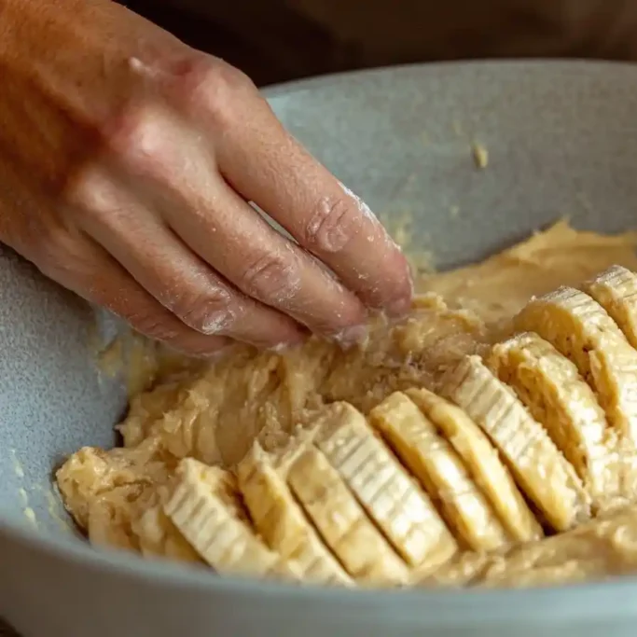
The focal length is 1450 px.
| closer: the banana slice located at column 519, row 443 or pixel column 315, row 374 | the banana slice located at column 519, row 443 |
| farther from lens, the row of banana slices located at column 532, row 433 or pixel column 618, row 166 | pixel column 618, row 166 |
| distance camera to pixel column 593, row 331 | 358 millimetres |
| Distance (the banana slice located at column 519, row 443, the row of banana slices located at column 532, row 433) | 4 millimetres |
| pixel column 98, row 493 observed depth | 361 millimetres |
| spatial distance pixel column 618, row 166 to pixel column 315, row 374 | 116 millimetres |
